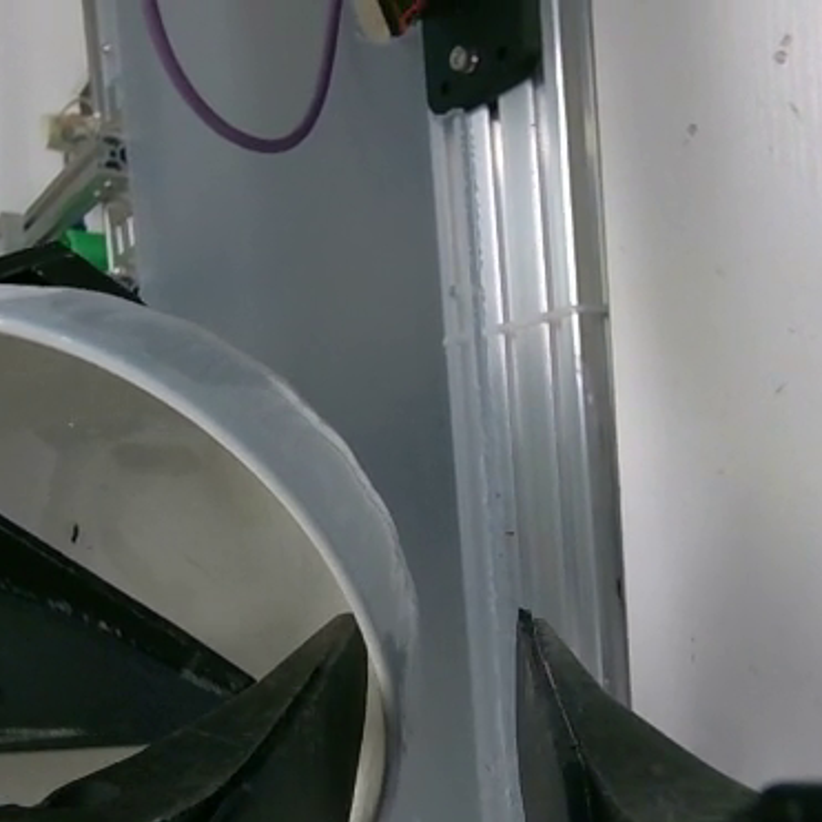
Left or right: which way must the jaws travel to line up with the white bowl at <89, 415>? Left.
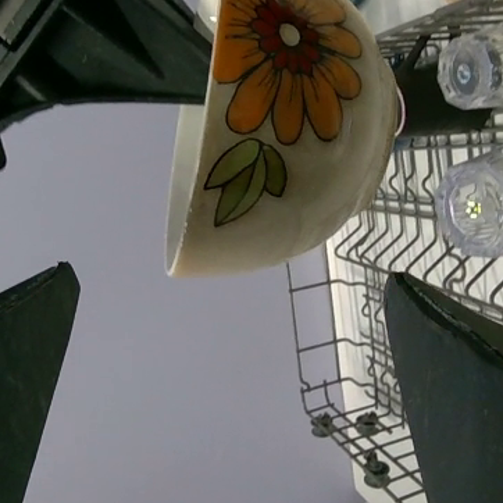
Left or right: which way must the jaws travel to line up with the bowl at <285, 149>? Right.
